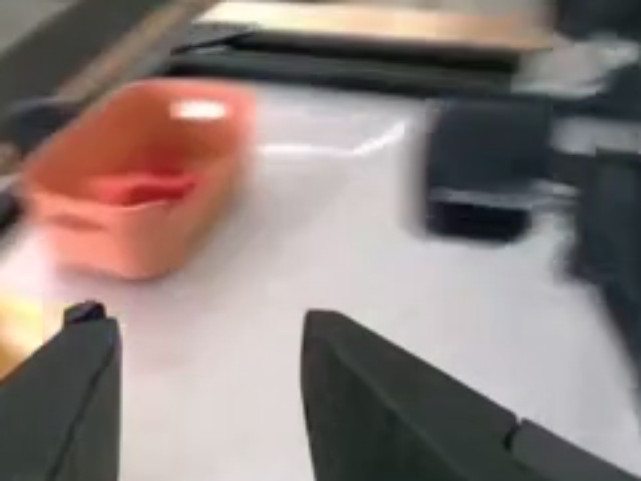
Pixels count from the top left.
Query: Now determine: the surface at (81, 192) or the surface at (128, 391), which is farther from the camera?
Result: surface at (81, 192)
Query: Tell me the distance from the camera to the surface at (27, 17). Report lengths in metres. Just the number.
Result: 3.131
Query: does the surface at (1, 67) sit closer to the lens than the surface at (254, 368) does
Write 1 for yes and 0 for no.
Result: 0
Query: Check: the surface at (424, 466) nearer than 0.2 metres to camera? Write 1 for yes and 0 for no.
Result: 1
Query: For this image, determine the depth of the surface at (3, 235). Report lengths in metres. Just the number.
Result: 0.547
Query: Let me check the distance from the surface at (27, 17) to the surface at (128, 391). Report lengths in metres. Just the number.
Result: 3.035
